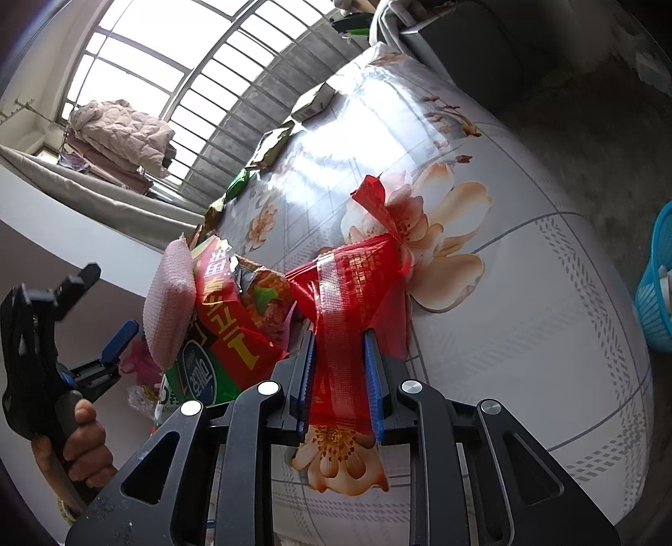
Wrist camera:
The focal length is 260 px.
In this picture, how far from the camera is the chip bag @ <222, 319>? Roughly is fine. Answer in a sentence.
Answer:
The depth of the chip bag @ <222, 319> is 165 millimeters.
In this picture, how far from the camera is the point at <144, 243>? Roughly is fine. Answer in a sentence.
Answer:
The depth of the point at <144, 243> is 1033 millimeters.
In this picture, how far from the camera is the red plastic wrapper @ <357, 277>? Roughly is fine. Answer in a sentence.
Answer:
The depth of the red plastic wrapper @ <357, 277> is 128 millimeters.
In this picture, how far from the camera is the table @ <525, 294>? Roughly is fine. Answer in a sentence.
Answer:
The depth of the table @ <525, 294> is 90 millimeters.
In this picture, how far from the camera is the point at <480, 277>? Roughly is fine. Answer in a sentence.
Answer:
The depth of the point at <480, 277> is 107 millimeters.
In this picture, how far from the camera is the point at <536, 169>? Roughly is fine. Answer in a sentence.
Answer:
The depth of the point at <536, 169> is 111 millimeters.
how much behind the point at <279, 457> is the point at <243, 150>
Roughly is fine. Answer in a sentence.
Answer:
The point at <243, 150> is more remote from the camera than the point at <279, 457> by 1700 millimeters.
Is the sponge @ <169, 303> nearer the camera than the point at <181, 111> is? Reply YES or NO.
Answer:
YES
